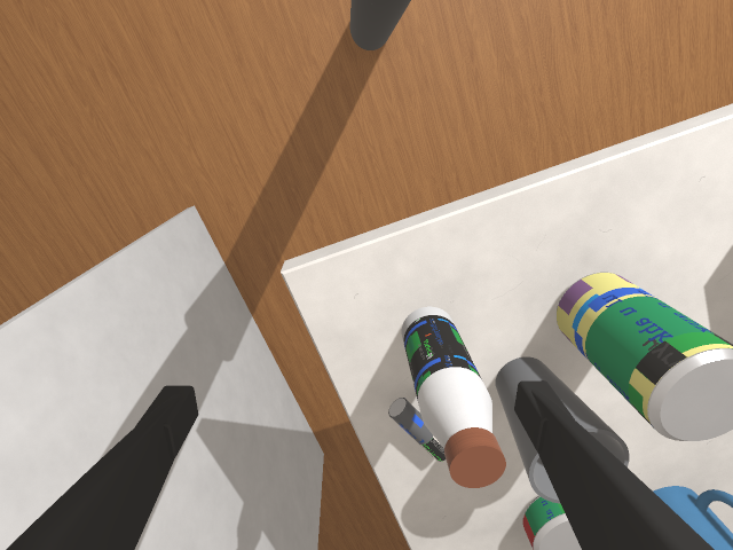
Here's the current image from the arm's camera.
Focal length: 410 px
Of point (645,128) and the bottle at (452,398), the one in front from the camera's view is the bottle at (452,398).
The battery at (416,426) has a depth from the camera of 36 centimeters.
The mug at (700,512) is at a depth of 40 centimeters.
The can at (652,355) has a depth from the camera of 24 centimeters.
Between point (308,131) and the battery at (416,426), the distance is 80 centimeters.
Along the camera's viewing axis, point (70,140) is 96 centimeters out.
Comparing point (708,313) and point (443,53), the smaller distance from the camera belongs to point (708,313).
